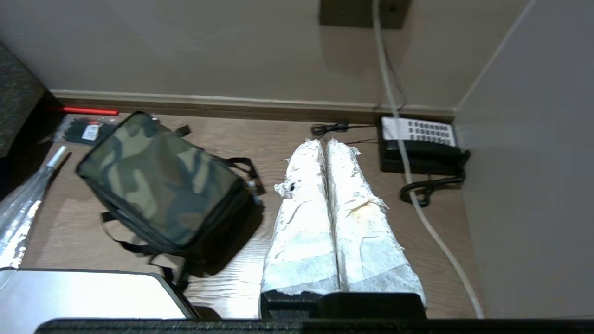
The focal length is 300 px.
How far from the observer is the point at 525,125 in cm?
56.1

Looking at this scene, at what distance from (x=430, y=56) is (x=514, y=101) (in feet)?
0.66

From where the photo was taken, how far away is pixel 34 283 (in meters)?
0.43

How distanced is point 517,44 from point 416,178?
1.194ft

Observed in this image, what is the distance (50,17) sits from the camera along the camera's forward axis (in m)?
0.66

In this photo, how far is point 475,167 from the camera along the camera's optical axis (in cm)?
72.4

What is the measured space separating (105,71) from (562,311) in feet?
3.58

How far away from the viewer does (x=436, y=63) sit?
27.56 inches

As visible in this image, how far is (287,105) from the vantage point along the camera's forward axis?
851 mm

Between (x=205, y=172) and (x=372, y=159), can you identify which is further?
(x=372, y=159)

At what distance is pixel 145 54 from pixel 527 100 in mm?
842

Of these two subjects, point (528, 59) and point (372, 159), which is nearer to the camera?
point (528, 59)

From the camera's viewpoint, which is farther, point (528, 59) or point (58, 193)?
point (58, 193)

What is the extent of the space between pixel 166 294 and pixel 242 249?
0.29 metres

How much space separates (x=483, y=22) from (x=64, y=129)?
112.1cm

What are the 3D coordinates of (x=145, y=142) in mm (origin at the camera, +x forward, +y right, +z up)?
(639, -327, 59)

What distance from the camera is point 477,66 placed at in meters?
0.70

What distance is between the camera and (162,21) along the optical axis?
2.129 feet

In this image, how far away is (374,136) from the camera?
2.865ft

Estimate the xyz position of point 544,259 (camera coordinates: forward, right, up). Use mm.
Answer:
(497, 416, -150)

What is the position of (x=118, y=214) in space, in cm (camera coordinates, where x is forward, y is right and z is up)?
(59.6, -35.9, -8.9)
